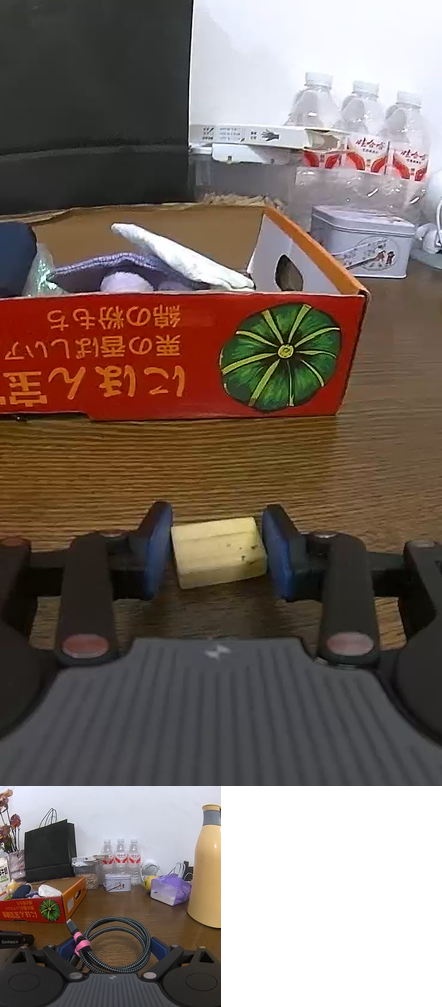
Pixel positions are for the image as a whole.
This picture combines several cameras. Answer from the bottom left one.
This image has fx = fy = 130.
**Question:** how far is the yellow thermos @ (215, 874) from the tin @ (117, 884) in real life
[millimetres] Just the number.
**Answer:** 355

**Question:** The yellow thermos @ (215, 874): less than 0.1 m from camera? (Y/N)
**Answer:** N

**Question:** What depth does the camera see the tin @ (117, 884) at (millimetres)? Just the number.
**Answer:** 496

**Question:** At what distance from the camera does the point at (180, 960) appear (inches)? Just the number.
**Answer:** 2.8

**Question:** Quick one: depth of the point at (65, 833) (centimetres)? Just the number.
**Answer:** 45.1

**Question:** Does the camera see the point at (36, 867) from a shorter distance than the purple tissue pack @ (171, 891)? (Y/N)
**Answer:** N

